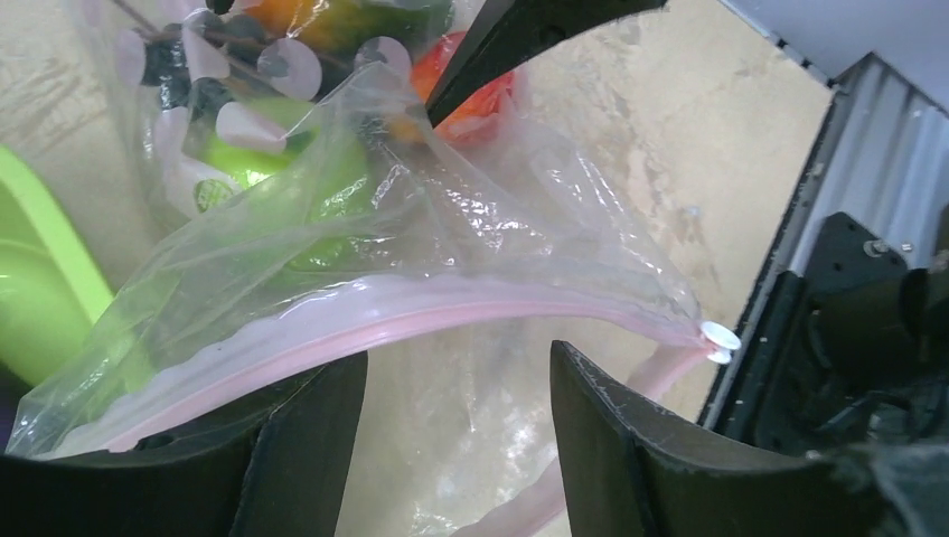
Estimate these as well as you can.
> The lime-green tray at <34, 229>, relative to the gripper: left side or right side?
left
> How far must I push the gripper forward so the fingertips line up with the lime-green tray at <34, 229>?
about 0.028 m
